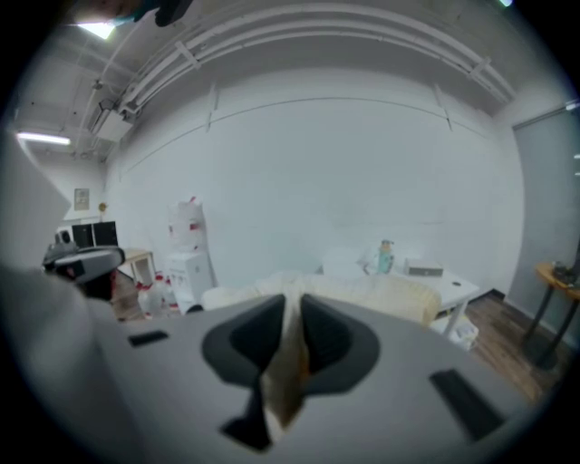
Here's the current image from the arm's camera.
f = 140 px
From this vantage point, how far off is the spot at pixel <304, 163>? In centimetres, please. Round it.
Approximately 100 centimetres.
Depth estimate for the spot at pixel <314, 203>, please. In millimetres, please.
Close to 1027 millimetres.
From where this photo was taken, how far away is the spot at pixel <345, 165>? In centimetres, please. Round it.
About 95 centimetres.
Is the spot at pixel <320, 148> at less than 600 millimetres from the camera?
Nope.
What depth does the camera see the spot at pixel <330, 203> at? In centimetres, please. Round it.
Around 101 centimetres.
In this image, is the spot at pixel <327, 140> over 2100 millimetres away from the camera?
Nope.
